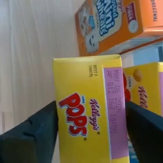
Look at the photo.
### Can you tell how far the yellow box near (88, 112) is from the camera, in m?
0.086

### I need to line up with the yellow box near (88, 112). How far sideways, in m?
left 0.005

